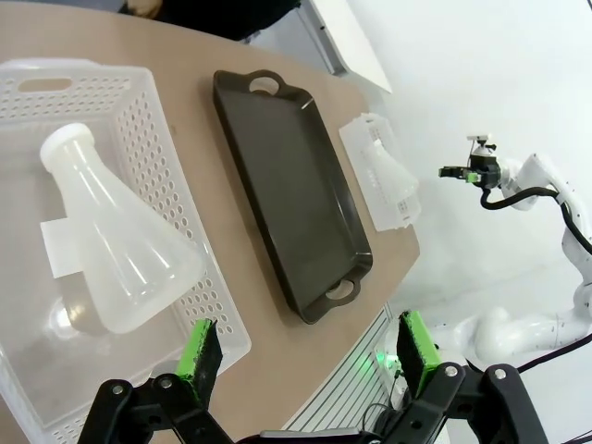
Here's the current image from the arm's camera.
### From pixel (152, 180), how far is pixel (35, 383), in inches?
8.6 in

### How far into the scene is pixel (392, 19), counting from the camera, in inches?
56.3 in

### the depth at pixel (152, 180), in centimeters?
30.3 cm

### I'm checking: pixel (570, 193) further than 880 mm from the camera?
No

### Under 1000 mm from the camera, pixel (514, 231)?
No

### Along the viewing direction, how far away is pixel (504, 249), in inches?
57.7 in

